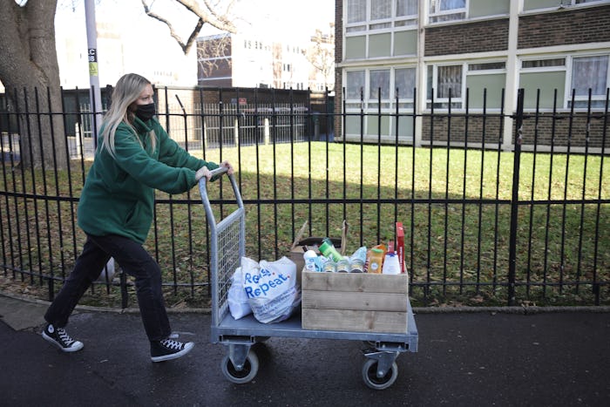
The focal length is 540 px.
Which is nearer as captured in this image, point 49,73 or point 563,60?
point 49,73

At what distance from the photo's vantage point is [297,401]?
10.9ft

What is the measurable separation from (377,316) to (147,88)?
2041mm

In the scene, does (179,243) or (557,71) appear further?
(557,71)

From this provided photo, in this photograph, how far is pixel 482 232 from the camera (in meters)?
7.42

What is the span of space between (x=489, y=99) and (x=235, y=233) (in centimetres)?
1703

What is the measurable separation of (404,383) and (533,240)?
4.23 metres

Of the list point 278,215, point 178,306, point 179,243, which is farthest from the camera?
point 278,215

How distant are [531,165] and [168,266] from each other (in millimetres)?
10868

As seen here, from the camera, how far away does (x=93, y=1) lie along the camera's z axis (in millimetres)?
6516

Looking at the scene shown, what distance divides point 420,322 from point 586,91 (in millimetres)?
15264

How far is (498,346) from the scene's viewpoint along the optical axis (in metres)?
4.07

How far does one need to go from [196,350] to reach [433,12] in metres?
18.8

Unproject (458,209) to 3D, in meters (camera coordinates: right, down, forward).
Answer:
(2.57, 0.10, 9.09)

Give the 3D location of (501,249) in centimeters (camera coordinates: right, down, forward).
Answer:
(239, 56, 662)

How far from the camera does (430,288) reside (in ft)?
17.5

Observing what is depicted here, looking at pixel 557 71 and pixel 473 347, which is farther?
pixel 557 71

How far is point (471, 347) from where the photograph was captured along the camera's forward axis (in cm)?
407

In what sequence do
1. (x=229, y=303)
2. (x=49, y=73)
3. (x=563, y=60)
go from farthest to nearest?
(x=563, y=60) > (x=49, y=73) > (x=229, y=303)

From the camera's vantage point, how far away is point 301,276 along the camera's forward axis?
3309mm

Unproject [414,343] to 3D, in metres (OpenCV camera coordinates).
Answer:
(0.65, 0.84, 3.24)

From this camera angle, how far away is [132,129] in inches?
136

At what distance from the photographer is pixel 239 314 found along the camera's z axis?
346 centimetres
